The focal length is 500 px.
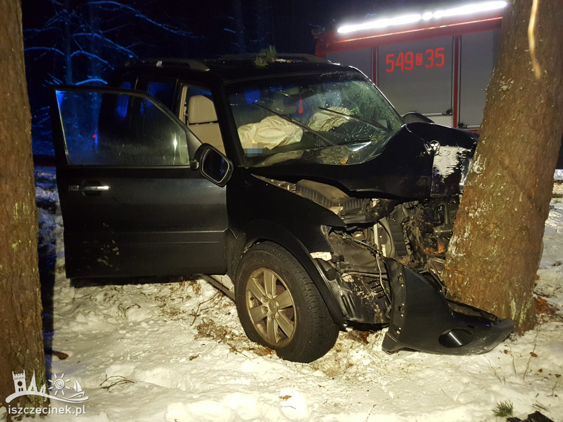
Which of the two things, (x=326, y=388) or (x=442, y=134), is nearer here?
(x=326, y=388)

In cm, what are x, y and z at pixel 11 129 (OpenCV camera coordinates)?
(-146, -44, 273)

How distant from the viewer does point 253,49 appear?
30484 mm

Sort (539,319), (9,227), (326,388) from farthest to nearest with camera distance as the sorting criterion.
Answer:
(539,319) > (326,388) > (9,227)

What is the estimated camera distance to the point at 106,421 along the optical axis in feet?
9.57

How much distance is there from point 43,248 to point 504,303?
5.63 m

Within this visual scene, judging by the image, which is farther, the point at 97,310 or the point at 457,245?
the point at 97,310

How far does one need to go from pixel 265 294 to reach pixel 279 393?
29.9 inches

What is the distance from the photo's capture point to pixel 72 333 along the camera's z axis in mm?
4340

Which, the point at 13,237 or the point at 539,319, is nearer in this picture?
the point at 13,237

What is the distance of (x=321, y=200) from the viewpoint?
135 inches

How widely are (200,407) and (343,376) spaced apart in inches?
38.7

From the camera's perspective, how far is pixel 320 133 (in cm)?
434

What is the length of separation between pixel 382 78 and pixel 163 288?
739cm

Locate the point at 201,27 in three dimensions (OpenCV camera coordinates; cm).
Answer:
(-513, -1180, 3231)

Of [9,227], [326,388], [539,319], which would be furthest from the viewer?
[539,319]

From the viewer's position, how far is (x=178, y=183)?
13.3 ft

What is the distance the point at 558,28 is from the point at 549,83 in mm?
358

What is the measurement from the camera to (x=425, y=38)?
1002 cm

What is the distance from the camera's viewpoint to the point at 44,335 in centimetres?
426

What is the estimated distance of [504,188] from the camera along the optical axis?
11.6ft

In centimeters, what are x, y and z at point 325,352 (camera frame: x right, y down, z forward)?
(31, 99, 353)

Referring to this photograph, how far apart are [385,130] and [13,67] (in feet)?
10.2
